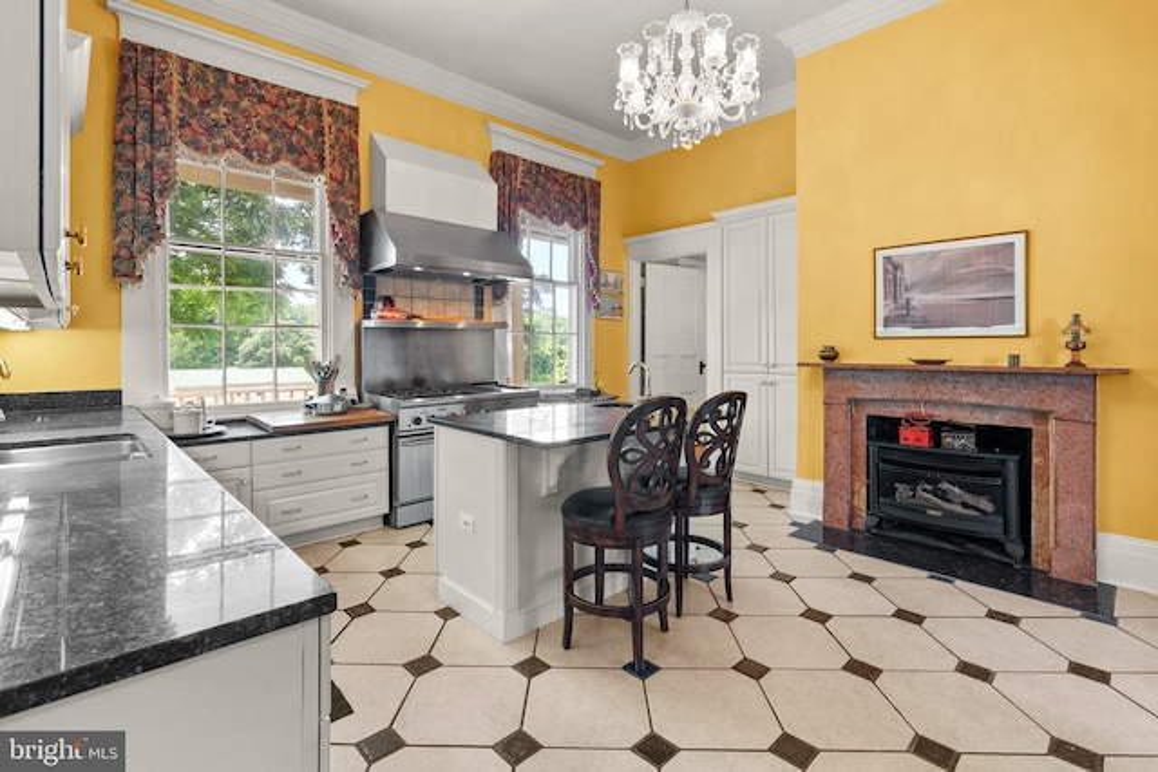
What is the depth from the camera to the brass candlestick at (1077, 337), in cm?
303.1
